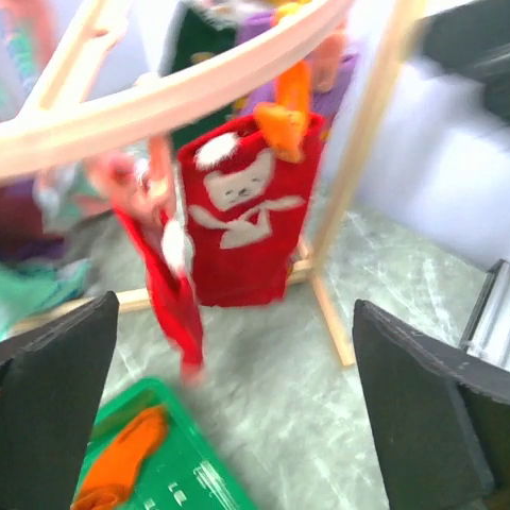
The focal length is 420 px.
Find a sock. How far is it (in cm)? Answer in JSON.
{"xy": [107, 488], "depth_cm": 39.7}
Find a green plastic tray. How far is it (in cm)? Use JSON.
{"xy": [185, 473], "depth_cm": 42.6}
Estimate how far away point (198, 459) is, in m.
0.433
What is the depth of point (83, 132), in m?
0.113
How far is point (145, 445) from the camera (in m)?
0.421
